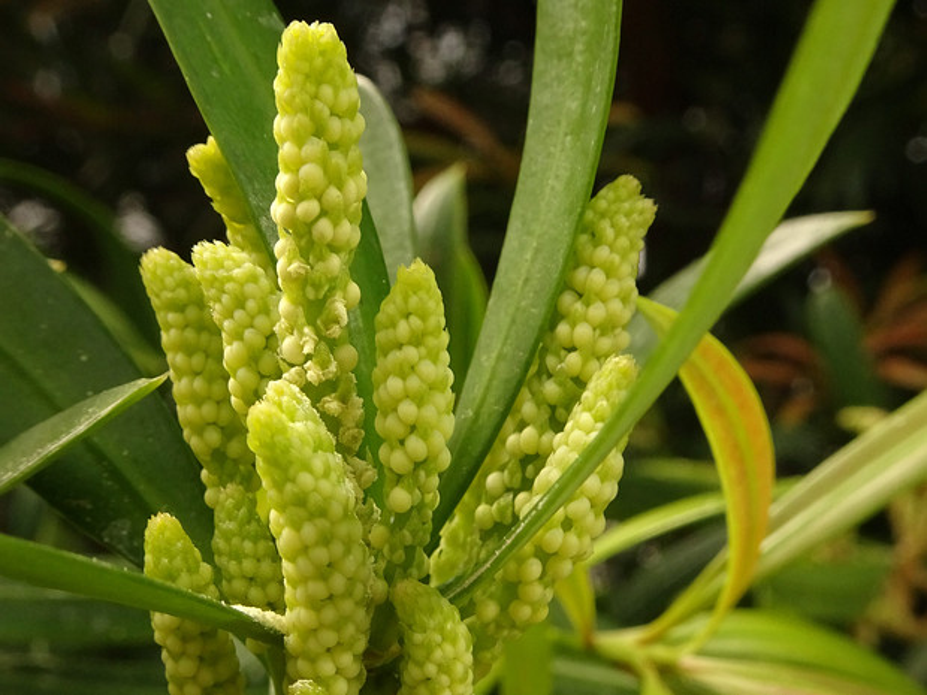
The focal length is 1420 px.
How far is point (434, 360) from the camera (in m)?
0.104
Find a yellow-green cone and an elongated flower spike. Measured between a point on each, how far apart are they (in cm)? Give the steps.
Yellow-green cone: at (410, 416), depth ≈ 10.3 cm
Elongated flower spike: at (320, 224), depth ≈ 10.1 cm
Offset in the image plane ≈ 1.5 cm
Depth offset = 10.3 - 10.1 = 0.2 cm
Total distance = √(offset in the image plane² + depth offset²) = √(1.5² + 0.2²) = 1.5 cm
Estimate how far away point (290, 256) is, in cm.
10.2
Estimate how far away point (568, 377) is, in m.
0.113
